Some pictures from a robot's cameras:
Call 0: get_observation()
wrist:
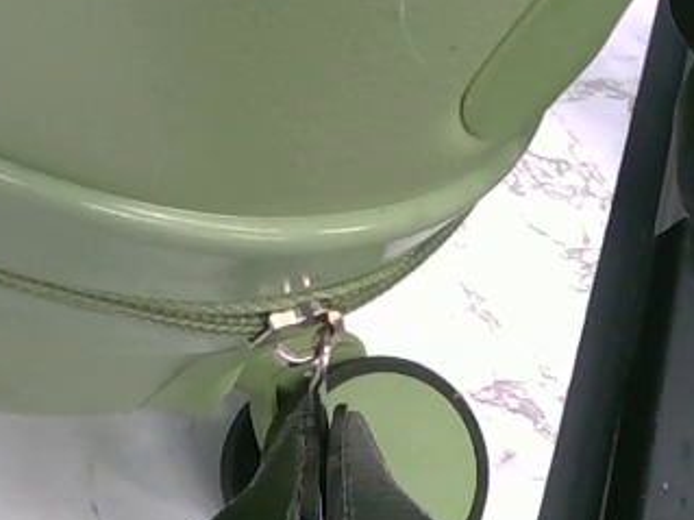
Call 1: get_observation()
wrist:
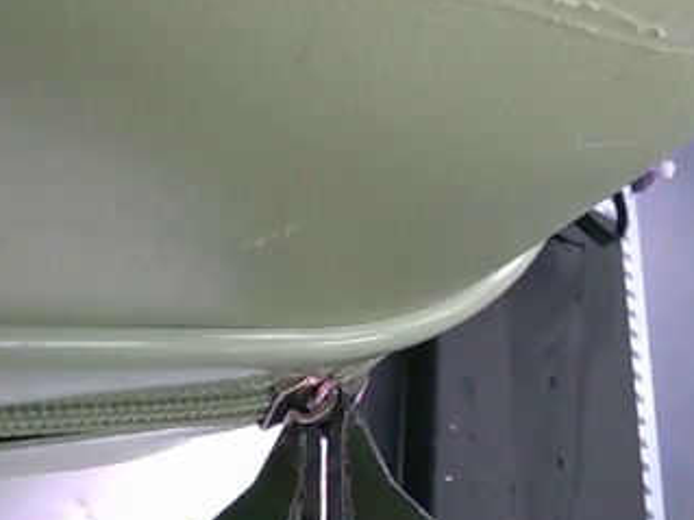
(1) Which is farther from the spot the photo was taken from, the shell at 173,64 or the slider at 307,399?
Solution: the slider
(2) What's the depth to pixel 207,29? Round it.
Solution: ~8cm
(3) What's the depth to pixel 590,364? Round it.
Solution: ~37cm
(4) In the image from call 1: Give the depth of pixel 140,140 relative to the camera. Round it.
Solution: ~9cm
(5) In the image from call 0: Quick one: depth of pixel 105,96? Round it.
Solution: ~10cm
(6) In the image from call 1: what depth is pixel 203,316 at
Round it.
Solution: ~12cm
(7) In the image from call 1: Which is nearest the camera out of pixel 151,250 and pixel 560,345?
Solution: pixel 151,250
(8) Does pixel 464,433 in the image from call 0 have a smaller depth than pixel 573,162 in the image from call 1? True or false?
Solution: false
